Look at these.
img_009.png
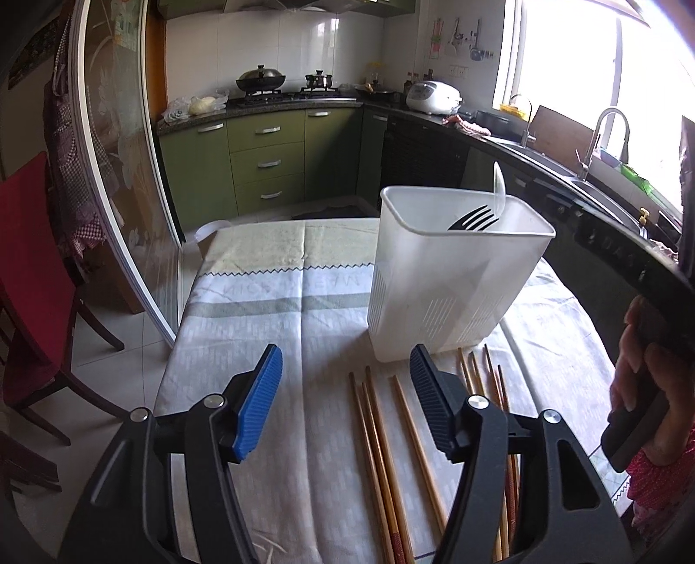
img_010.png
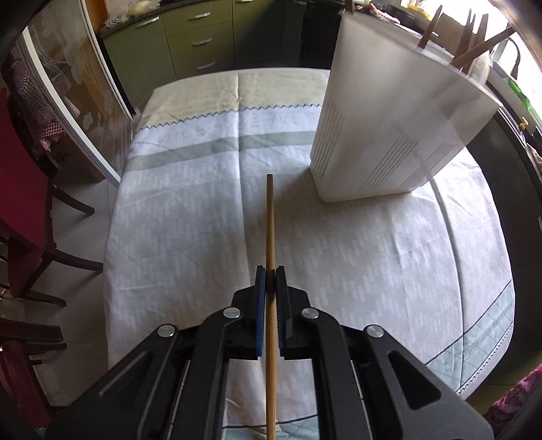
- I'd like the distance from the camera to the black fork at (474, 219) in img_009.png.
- Around 0.212 m.
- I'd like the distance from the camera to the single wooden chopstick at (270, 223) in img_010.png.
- 0.141 m from the camera.
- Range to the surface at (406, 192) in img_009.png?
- About 0.189 m from the camera.
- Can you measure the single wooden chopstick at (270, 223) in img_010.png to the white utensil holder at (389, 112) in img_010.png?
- Roughly 0.102 m.
